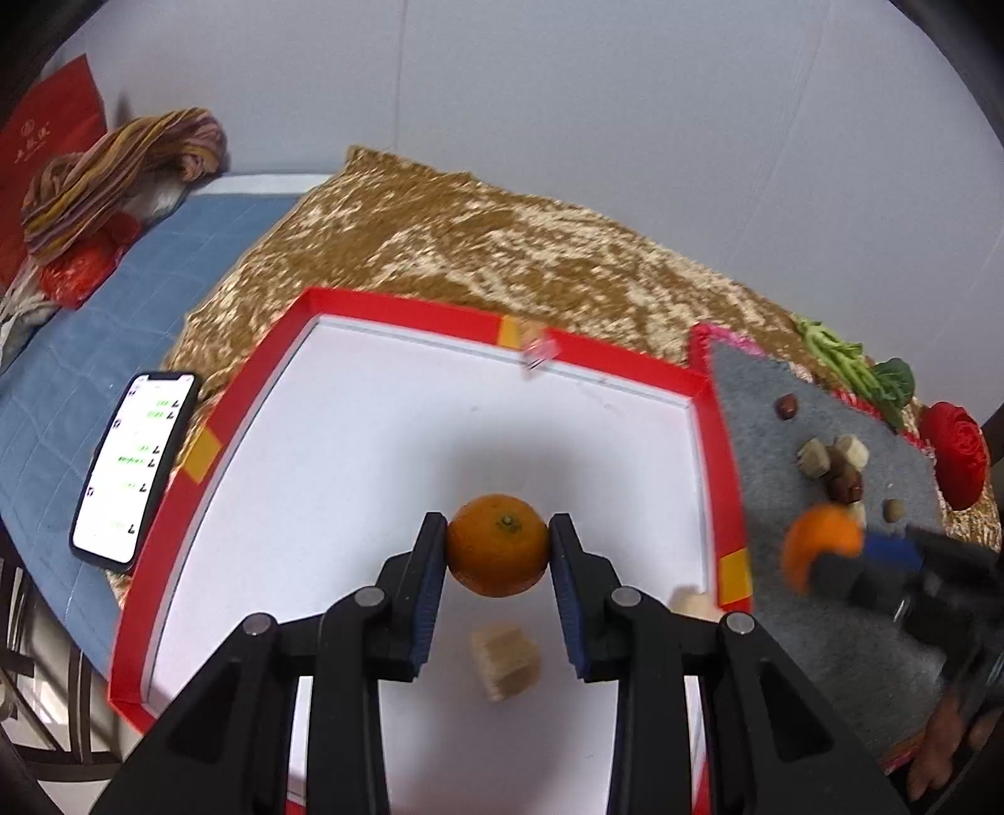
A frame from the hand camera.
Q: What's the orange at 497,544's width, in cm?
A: 2.9 centimetres.
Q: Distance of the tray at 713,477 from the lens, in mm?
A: 174 millimetres.
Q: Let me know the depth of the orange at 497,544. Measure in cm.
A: 10.3 centimetres.
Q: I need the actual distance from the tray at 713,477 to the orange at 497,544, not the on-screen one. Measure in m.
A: 0.131 metres.
